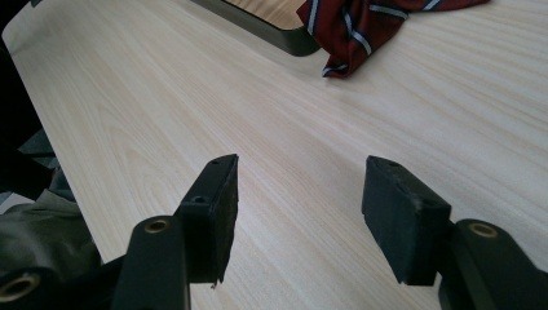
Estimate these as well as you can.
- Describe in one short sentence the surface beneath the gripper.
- It is a light tabletop with a wood-grain pattern.
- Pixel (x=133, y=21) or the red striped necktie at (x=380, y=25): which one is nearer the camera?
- The red striped necktie at (x=380, y=25)
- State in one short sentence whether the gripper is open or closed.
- The gripper is open.
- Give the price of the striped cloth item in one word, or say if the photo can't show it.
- Unknown
